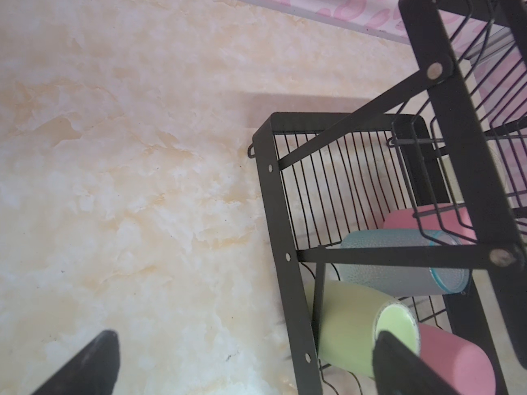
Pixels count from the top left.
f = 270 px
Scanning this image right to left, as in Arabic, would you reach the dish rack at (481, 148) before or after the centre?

before

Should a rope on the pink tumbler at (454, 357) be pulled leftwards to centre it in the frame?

yes

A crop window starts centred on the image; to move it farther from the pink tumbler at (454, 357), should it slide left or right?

left

